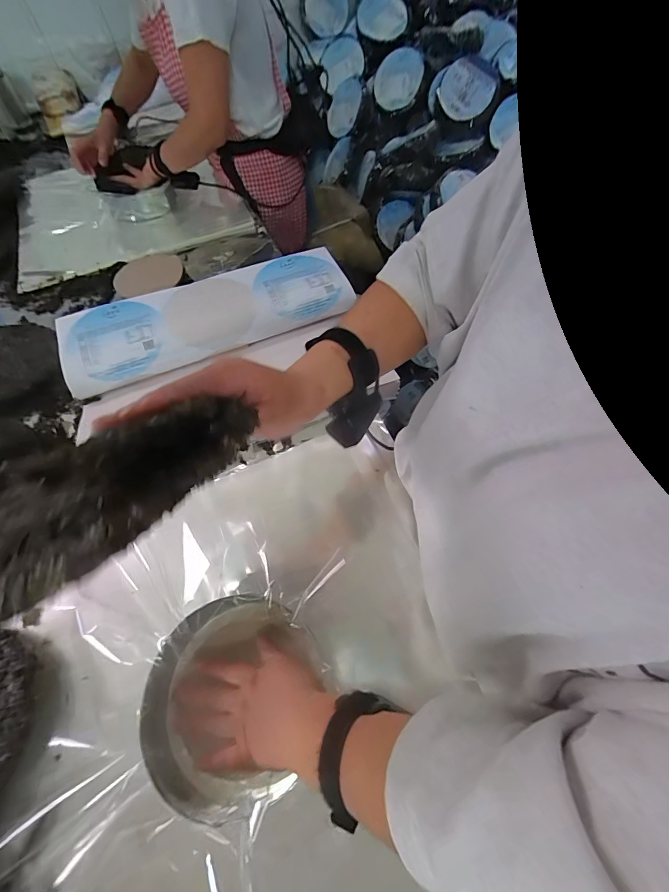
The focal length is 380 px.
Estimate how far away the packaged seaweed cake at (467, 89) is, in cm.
98.8
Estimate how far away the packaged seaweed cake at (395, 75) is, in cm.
112.1
